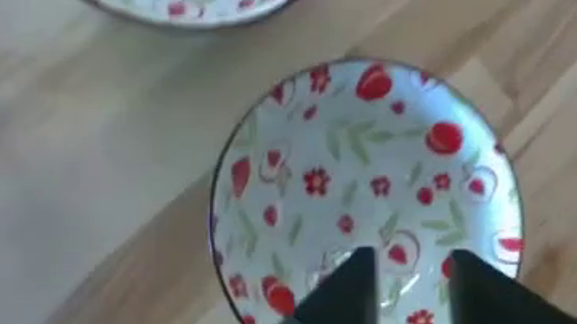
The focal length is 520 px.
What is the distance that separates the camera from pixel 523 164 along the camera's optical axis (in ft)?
0.863

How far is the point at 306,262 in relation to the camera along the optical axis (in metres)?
0.224

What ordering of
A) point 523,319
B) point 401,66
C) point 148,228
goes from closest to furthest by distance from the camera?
1. point 523,319
2. point 401,66
3. point 148,228

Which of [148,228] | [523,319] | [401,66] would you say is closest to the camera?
[523,319]

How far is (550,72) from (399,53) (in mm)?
92

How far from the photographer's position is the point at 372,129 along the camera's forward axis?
0.707 feet

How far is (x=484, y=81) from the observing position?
0.880 ft

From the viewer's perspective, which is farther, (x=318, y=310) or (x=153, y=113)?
(x=153, y=113)

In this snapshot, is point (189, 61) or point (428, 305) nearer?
point (428, 305)

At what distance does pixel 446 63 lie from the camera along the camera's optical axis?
0.872 feet

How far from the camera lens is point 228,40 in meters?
0.247

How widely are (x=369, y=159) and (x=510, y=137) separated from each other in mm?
94

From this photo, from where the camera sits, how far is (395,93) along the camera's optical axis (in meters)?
0.204

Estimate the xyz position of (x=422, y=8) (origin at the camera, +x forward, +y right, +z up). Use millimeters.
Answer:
(269, 71, 81)

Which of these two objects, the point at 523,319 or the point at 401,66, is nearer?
the point at 523,319

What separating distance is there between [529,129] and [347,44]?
0.110 metres

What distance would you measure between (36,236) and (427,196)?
158 mm

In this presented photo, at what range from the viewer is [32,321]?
0.699 ft

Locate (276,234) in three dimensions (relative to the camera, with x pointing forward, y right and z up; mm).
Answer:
(218, -4, -30)

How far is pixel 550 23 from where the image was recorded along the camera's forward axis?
11.16 inches

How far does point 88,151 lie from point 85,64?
3.7 centimetres

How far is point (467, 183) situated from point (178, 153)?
124 mm

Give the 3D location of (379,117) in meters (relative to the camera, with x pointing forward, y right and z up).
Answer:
(0.212, 0.038, 0.018)
